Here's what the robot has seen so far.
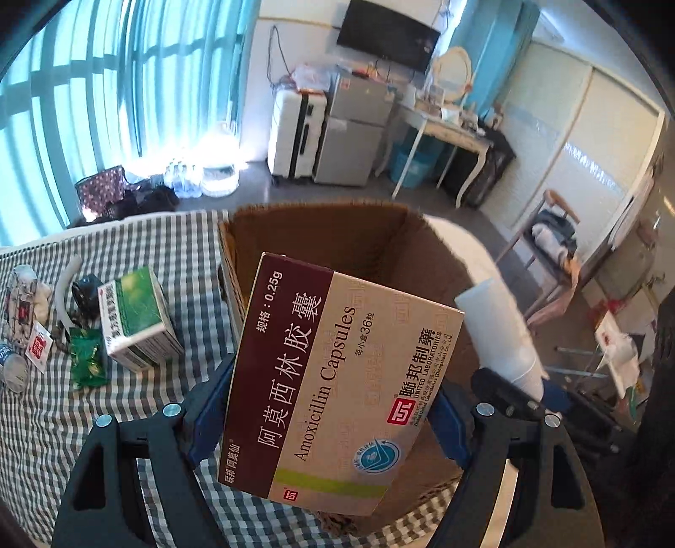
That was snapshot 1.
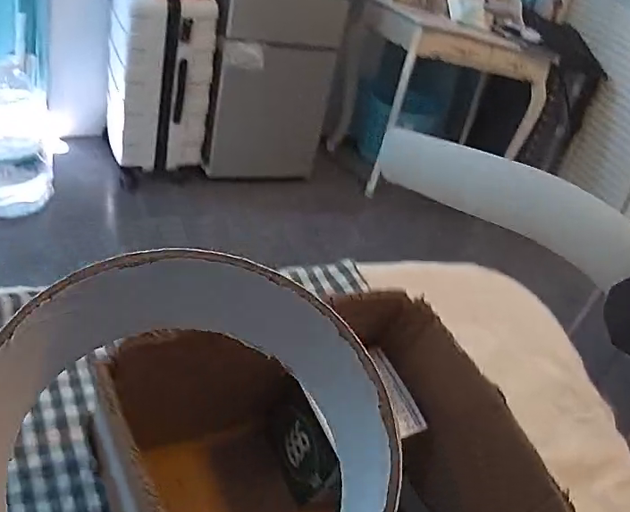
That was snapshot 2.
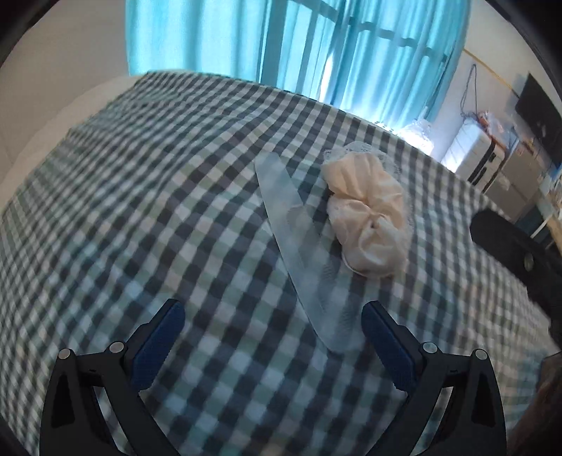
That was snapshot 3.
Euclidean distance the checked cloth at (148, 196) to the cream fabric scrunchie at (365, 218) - 0.5 feet
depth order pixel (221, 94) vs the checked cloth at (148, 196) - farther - Pixel (221, 94)
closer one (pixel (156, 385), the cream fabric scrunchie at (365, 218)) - Pixel (156, 385)
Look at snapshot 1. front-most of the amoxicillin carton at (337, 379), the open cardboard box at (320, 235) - The amoxicillin carton
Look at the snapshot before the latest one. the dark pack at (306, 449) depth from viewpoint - 1.2 feet
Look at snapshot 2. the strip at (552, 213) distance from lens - 0.4 feet
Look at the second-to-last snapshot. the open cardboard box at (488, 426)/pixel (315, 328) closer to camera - Pixel (315, 328)
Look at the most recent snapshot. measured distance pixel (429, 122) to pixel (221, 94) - 5.5 feet
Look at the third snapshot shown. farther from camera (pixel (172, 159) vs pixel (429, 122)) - Pixel (429, 122)
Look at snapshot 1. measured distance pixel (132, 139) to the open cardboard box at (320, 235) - 6.6 feet
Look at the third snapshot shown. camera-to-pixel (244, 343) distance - 0.3 feet
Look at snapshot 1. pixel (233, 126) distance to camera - 4.8 feet
